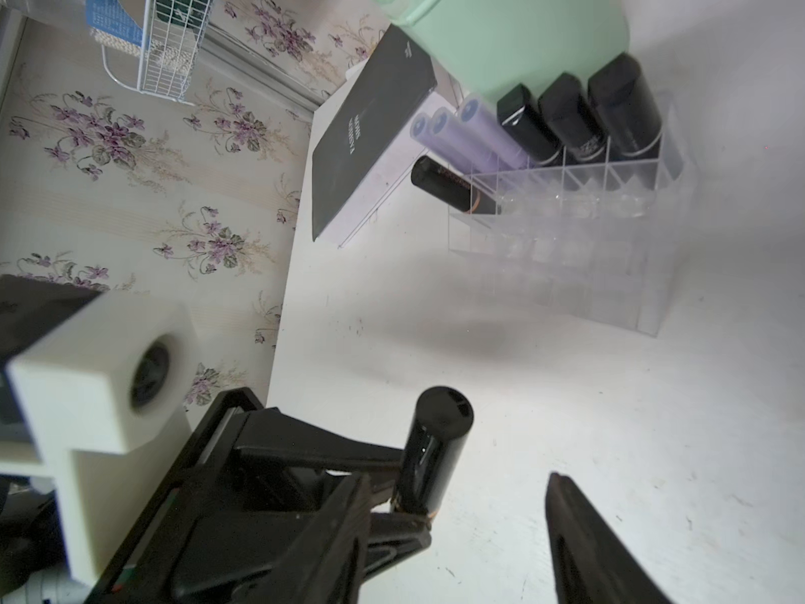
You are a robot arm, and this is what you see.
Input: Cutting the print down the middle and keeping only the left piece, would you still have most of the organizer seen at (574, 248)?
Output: no
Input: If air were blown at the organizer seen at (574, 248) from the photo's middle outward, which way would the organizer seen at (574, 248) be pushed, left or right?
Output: right
